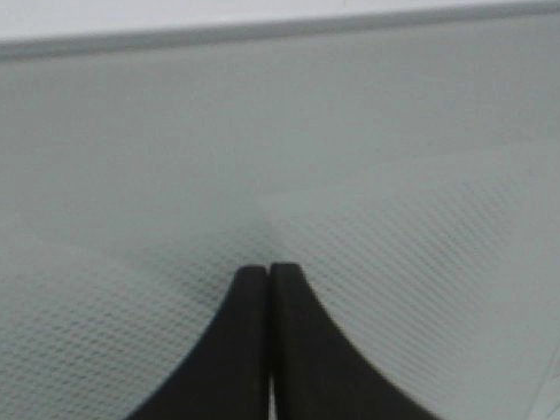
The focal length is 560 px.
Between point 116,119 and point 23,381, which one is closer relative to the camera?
point 116,119

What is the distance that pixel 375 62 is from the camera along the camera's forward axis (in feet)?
0.364

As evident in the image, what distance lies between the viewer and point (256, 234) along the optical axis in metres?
0.122

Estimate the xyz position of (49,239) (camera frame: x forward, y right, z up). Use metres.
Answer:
(0.103, -0.042, -0.005)

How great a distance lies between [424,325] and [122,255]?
3.63 inches

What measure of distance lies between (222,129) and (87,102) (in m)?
0.025

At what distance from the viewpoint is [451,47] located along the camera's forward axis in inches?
4.58

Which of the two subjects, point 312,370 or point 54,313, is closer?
point 312,370

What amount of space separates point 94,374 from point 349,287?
62mm

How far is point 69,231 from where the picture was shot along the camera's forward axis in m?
0.104

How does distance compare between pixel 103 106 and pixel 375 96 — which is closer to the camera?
pixel 103 106

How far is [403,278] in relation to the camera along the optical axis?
150 millimetres

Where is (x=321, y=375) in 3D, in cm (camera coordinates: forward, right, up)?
(7.9, 0.6, -2.2)

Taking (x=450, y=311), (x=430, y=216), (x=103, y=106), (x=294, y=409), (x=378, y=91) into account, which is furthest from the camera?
(x=450, y=311)

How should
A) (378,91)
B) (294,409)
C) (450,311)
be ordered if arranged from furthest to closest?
(450,311) → (378,91) → (294,409)

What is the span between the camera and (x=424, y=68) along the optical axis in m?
0.116

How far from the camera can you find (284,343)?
0.090 metres

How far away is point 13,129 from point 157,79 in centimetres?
2.5

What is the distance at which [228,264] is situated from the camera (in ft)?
0.404

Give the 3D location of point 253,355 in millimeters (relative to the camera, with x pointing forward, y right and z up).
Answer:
(86, -4, -21)

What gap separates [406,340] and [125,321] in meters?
0.082

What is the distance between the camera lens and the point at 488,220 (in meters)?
0.152
